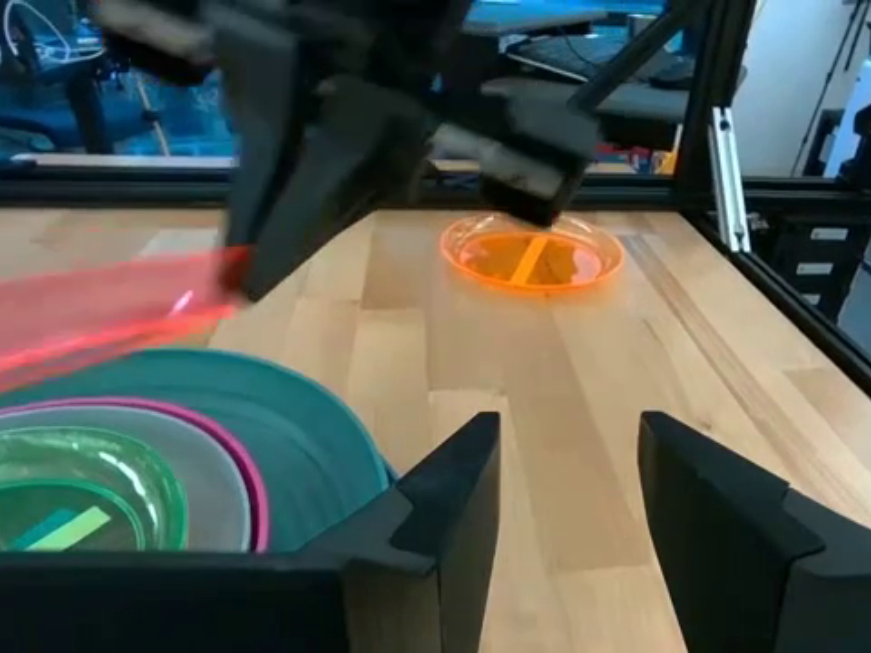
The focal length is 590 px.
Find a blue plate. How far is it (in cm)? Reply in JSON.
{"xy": [300, 432], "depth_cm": 27.9}
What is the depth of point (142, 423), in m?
0.256
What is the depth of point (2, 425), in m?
0.244
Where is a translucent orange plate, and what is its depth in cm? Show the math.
Location: (567, 256)
Opposite edges: (441, 249), (622, 258)
Size in pixels = sqrt((622 - 441)^2 + (258 - 249)^2) = 181 px
Physical size: about 16.2 cm
Depth = focal length * physical size / size in pixels = 590 * 16.2 / 181 = 52.8 cm
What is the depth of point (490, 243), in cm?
53.9
